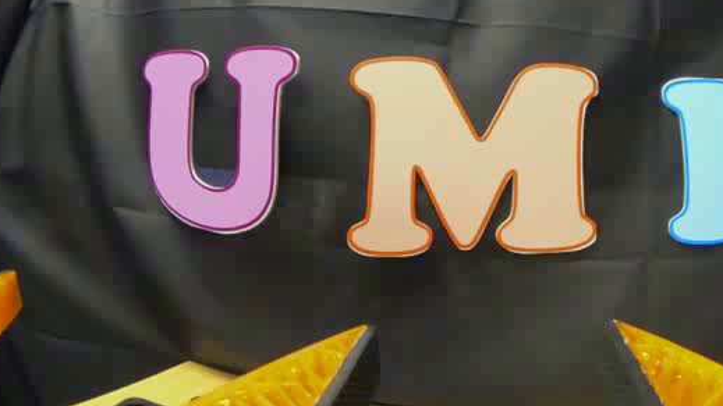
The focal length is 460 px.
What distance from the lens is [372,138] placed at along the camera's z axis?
66.1 centimetres

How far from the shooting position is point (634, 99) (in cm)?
59.6

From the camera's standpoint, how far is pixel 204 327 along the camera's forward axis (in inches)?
30.61

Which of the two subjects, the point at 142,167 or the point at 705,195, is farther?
the point at 142,167

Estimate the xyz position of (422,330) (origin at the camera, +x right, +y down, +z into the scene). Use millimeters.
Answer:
(86, 230, 681)

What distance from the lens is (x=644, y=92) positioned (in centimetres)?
59.2

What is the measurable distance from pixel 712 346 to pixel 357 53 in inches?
32.04

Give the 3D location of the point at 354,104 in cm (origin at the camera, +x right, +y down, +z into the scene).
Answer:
(-1.4, -16.6, 66.6)

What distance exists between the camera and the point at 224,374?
2.591ft

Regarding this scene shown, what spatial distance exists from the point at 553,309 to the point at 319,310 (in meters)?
0.37

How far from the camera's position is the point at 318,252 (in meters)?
0.71

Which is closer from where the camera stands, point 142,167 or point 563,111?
point 563,111

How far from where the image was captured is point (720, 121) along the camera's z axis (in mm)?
553

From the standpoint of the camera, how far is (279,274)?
727mm

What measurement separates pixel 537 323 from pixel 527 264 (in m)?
0.11

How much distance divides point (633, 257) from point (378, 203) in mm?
405

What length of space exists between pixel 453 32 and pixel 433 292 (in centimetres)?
46.2

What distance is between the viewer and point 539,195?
623 millimetres

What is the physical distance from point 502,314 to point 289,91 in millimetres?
514

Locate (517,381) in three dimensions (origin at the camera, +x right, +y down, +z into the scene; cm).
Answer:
(22.9, 34.1, 65.0)
